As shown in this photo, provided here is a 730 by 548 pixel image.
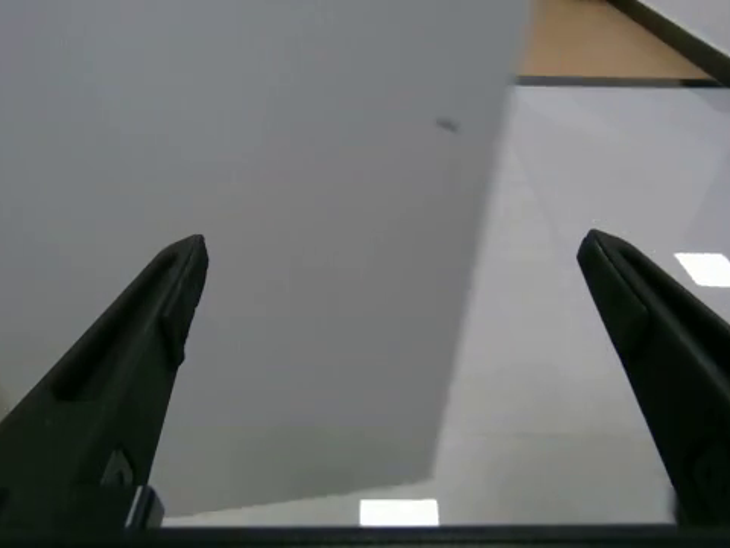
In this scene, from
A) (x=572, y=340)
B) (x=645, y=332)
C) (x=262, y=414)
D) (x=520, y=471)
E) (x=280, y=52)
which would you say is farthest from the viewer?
(x=572, y=340)

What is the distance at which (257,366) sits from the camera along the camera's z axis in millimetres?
440

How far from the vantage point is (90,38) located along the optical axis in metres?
0.264

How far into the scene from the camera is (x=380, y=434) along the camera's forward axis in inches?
21.29

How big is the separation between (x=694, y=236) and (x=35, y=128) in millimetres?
1242

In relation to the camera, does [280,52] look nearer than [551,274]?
Yes

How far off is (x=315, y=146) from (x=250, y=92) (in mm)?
52

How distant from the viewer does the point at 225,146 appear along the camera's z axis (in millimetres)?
311

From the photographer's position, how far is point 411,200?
1.164 ft

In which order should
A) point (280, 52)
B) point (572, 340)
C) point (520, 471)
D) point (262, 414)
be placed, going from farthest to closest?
point (572, 340)
point (520, 471)
point (262, 414)
point (280, 52)

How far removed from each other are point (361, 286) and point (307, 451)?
0.234m

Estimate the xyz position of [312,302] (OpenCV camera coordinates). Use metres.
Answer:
(-0.042, 0.023, 0.403)

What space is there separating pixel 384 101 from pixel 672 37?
2.428 metres

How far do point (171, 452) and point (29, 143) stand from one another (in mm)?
334

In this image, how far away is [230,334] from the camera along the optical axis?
0.410 m

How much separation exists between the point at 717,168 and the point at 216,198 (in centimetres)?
153.1

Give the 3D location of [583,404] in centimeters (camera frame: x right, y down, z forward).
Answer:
(36.1, 21.5, 81.8)

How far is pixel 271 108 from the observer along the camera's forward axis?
301 mm

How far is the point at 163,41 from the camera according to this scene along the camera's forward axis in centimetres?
27.0

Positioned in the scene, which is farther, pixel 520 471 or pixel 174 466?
pixel 520 471

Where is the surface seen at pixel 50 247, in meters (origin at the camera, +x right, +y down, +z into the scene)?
(-0.214, -0.018, 0.336)

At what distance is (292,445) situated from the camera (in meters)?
0.525

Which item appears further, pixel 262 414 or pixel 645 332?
pixel 262 414
